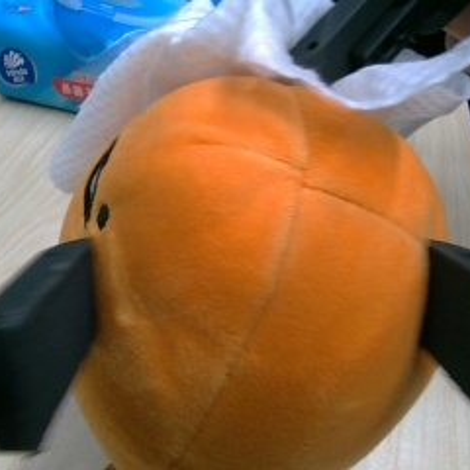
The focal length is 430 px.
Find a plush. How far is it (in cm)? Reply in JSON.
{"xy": [255, 210], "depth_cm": 8.2}
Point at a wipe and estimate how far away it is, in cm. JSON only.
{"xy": [234, 38], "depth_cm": 10.0}
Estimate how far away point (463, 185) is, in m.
0.278
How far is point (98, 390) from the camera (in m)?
0.081
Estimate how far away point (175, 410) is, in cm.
7.3
